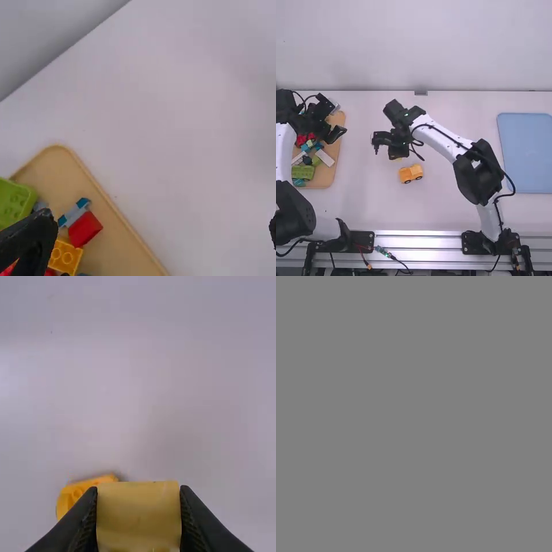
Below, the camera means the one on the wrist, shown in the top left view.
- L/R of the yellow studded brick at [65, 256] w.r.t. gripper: Left.
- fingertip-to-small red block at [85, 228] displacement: Left by 10 cm; down by 15 cm; forward by 13 cm.
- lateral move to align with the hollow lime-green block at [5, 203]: Left by 21 cm.
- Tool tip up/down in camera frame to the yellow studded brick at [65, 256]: Down.
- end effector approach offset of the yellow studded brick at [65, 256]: 12 cm.
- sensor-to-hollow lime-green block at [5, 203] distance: 30 cm.
